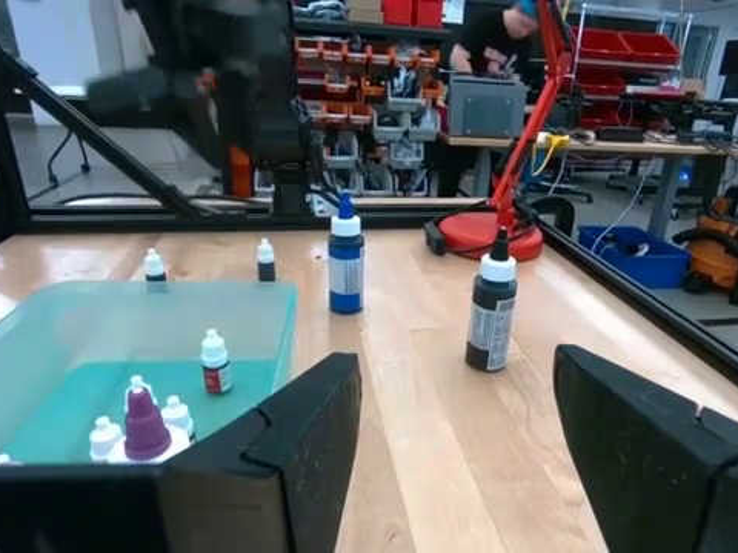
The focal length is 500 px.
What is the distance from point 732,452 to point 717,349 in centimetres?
42.9

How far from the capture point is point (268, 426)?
6.9 centimetres

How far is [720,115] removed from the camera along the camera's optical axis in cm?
293.9

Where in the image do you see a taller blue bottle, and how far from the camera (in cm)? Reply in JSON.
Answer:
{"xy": [345, 252], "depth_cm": 46.0}

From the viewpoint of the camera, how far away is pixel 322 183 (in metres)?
0.734

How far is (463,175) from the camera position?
2.359 metres

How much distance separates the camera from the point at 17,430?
0.334 metres

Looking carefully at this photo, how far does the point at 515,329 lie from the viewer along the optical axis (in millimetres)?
460

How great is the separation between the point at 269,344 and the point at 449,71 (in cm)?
195.2

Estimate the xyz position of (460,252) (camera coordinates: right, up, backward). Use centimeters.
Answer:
(11.7, 3.0, -62.3)

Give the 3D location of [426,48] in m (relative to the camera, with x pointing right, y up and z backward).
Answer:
(0.244, 0.950, -2.065)

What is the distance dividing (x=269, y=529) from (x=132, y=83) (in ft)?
1.293

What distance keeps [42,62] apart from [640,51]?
4.100 m

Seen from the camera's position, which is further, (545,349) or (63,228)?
(63,228)

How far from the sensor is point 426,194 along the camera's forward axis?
7.363ft

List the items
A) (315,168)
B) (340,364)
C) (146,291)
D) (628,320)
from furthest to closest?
(315,168), (628,320), (146,291), (340,364)

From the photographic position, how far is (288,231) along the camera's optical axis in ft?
2.299

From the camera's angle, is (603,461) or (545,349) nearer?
(603,461)
